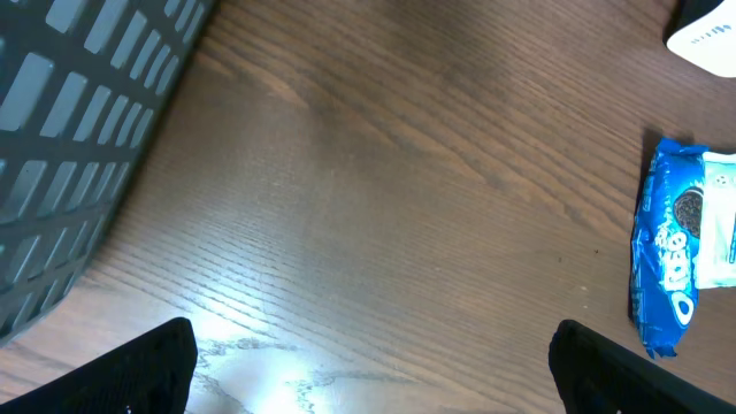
> how far left-right is the pale green packet at (x=717, y=260) relative to the hand
Answer in inches.
12.7 inches right
> if the hand moves 10 inches straight ahead, does it still fall short of the pale green packet at (x=717, y=260)
True or false?
False
